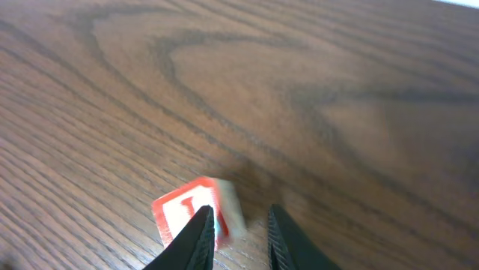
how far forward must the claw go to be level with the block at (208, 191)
About 3.4 cm along the axis.
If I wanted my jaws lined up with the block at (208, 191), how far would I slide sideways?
My estimate is 1.6 cm to the left.
